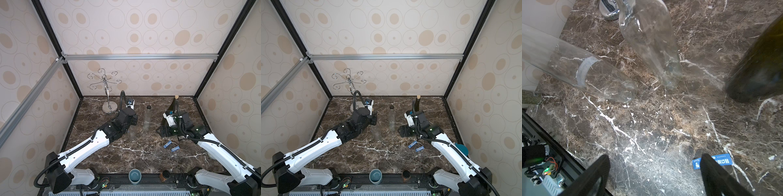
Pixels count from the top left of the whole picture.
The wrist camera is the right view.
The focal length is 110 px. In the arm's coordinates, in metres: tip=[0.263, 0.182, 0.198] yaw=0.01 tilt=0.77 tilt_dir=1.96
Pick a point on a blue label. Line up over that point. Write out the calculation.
Blue label: pixel (721, 160)
Spot straight below the gripper: (681, 138)
Error right in the image ~ 0.082 m
Error up in the image ~ -0.038 m
Image right, in the arm's axes = (cos(yaw), sin(yaw)) = (cos(0.01), sin(0.01)) = (1.000, 0.010)
Image up, in the arm's axes = (-sin(yaw), cos(yaw)) = (-0.010, 1.000)
Move = error right * image right + error up * image up = 0.082 * (1.000, 0.010) + (-0.038) * (-0.010, 1.000) = (0.082, -0.037) m
Goal = tip + move = (0.263, 0.182) + (0.082, -0.037) = (0.345, 0.145) m
Distance to move = sqrt(0.082**2 + (-0.037)**2) = 0.090 m
Lined up to begin with (within 0.02 m)? 0.090 >= 0.02, so no
